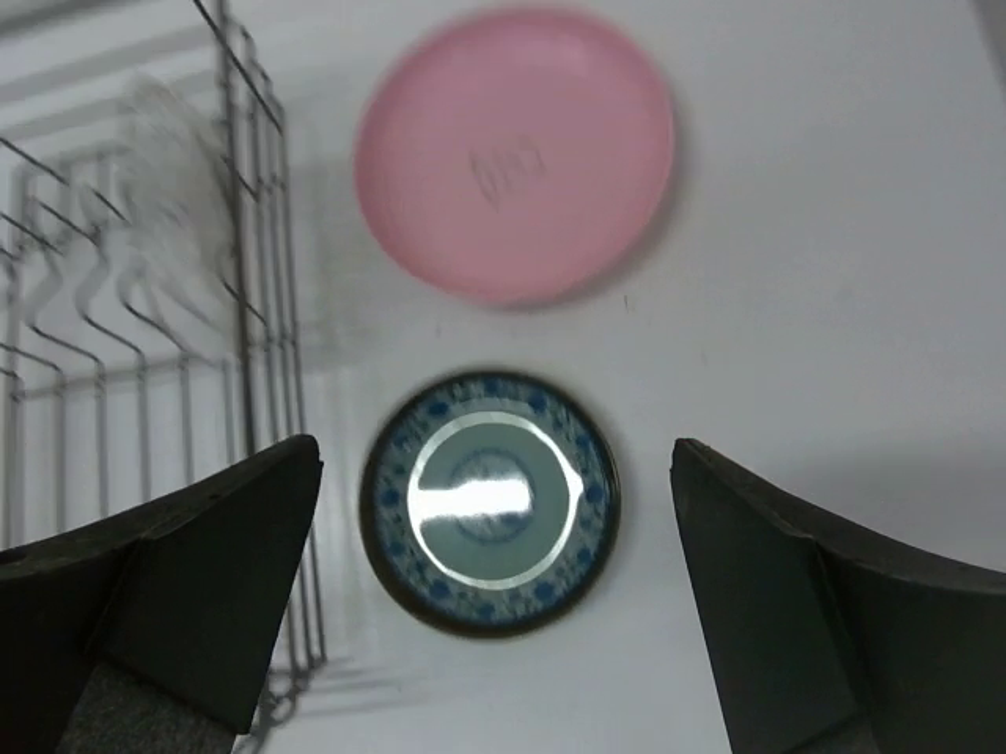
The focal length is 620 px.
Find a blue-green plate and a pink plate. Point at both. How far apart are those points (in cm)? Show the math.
Blue-green plate: pixel (489, 505), depth: about 35.7 cm
Pink plate: pixel (516, 154), depth: about 39.5 cm
Offset across the image: about 21.7 cm
Depth offset = 39.5 - 35.7 = 3.8 cm
Distance = sqrt(offset across the image^2 + depth offset^2) = sqrt(21.7^2 + 3.8^2) = 22.0 cm
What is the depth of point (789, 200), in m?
0.362
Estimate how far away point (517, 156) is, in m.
0.395
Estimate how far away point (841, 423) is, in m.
0.334
